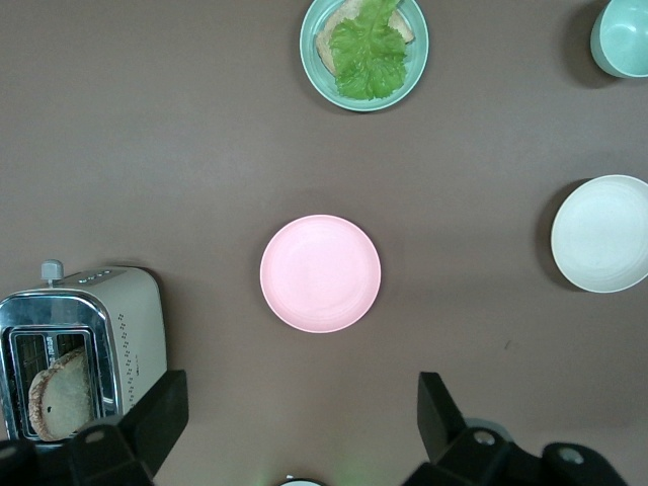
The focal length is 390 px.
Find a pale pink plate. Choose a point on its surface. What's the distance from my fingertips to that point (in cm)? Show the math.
Where the fingertips would meet: pixel (302, 395), depth ≈ 16.4 cm
Pale pink plate: pixel (319, 274), depth ≈ 66.5 cm
Forward = object depth - fingertip depth = 66.5 - 16.4 = 50.1 cm
Right of the fingertips ≈ -0.3 cm
Down from the fingertips ≈ -1.6 cm
Total distance = √(forward² + right² + down²) = √(50.1² + (-0.3)² + (-1.6)²) = 50.1 cm
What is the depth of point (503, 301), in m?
0.680
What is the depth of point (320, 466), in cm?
72.0
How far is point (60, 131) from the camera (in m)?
0.629
